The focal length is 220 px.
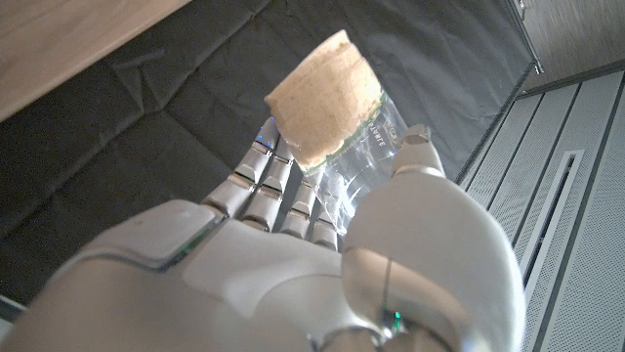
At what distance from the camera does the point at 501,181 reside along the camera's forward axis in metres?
1.54

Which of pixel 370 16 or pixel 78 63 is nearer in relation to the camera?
pixel 78 63

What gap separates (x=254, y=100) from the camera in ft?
1.66

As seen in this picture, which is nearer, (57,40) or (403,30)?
(57,40)

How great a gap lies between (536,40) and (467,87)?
1.53 metres

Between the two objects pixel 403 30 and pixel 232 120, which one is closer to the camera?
pixel 232 120

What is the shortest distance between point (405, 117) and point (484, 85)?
16.57 inches

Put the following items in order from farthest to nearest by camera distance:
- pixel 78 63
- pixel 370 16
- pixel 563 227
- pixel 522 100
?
pixel 522 100, pixel 563 227, pixel 370 16, pixel 78 63

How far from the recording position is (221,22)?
1.546 feet

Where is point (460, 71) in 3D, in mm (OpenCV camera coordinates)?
(521, -373, 783)

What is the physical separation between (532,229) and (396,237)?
1.67 m

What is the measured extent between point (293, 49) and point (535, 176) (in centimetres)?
172.6

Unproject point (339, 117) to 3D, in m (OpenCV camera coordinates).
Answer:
(0.011, -0.030, 0.106)

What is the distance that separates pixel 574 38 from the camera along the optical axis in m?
1.51

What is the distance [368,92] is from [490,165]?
2.06 metres

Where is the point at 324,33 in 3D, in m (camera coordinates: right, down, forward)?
(0.022, -0.362, 0.567)

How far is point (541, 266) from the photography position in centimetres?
108.4

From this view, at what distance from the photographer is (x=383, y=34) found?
2.123ft

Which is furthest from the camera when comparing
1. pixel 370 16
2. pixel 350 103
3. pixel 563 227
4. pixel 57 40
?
pixel 563 227

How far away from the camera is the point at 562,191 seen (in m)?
1.23

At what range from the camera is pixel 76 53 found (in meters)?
0.36

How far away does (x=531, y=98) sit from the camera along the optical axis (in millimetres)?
1866

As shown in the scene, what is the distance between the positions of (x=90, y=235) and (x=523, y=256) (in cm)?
172.4
